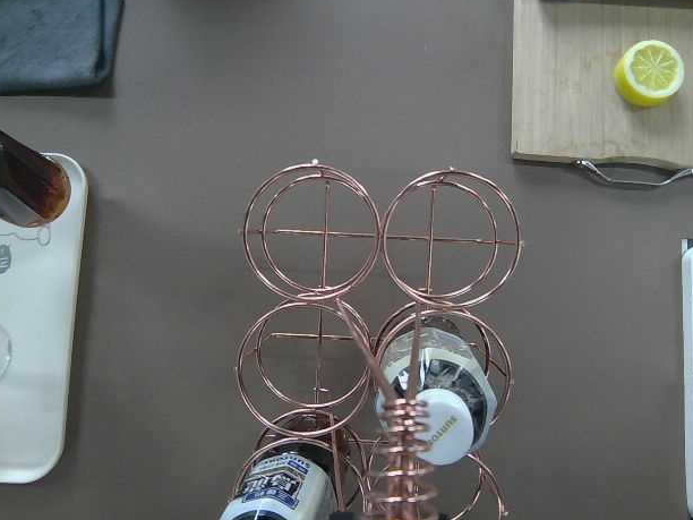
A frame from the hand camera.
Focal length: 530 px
> Tell me the distance from the camera to point (x=61, y=486). Round it.
About 51 cm
> What is the Euclidean distance between point (x=191, y=211) and point (x=61, y=486)? Round it.
About 30 cm
> camera to point (x=191, y=211) distance pls
Round it.
About 55 cm
> Estimate depth: point (x=619, y=134). Round it.
About 54 cm
> Let me know the depth of point (x=552, y=474). Round it.
About 50 cm
> In this picture, how far from the camera is point (x=529, y=110)? Round it.
About 55 cm
> In this picture, how far from the camera is point (x=413, y=235)? Round it.
About 54 cm
> What distance is point (x=28, y=283) from the camera at? Round it.
About 55 cm
